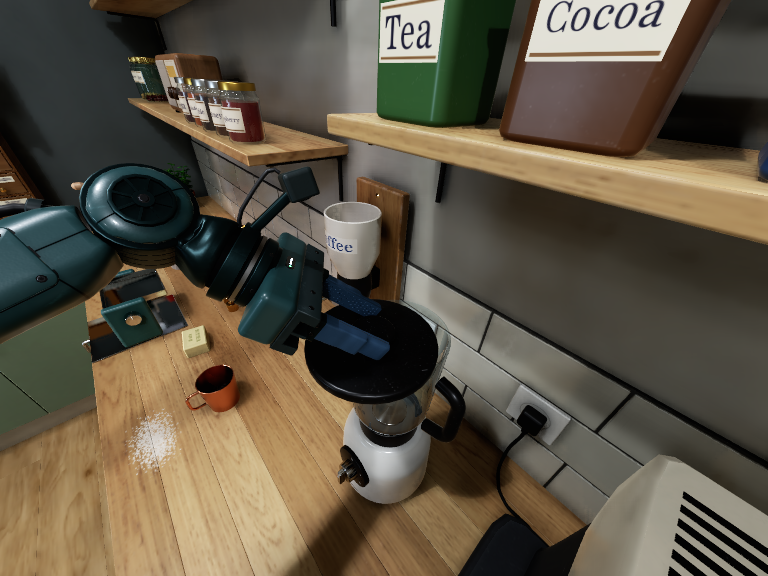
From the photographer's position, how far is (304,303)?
0.219m

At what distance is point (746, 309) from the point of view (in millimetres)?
271

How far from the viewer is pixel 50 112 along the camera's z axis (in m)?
1.230

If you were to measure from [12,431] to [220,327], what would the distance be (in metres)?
1.514

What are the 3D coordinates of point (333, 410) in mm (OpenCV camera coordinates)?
(-117, 285, 657)

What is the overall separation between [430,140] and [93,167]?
1927 millimetres

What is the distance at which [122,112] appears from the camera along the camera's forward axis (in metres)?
1.370

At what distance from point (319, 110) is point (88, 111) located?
1435mm

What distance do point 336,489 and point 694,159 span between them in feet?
2.118

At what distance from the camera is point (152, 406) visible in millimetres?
645

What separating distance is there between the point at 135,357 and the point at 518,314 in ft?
3.077

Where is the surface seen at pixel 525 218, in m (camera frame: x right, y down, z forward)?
(0.196, -0.096, 0.393)

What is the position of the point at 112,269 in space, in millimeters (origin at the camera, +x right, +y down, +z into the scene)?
(-184, -13, 192)

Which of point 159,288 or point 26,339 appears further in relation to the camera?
point 26,339

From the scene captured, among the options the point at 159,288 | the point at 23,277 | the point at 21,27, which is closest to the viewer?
the point at 23,277

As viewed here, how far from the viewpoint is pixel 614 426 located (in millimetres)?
399

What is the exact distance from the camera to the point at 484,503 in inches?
20.60

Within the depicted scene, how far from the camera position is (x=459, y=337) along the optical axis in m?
0.565

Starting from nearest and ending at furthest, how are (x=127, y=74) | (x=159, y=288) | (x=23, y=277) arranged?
(x=23, y=277) < (x=159, y=288) < (x=127, y=74)

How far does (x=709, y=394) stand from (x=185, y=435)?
853 mm

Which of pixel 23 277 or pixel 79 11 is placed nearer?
pixel 23 277

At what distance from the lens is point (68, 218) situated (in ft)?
0.548

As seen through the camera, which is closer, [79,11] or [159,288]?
[159,288]
